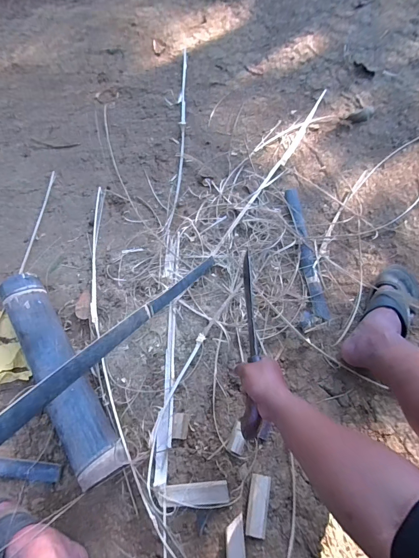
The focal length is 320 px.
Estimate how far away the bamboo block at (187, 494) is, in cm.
62.9
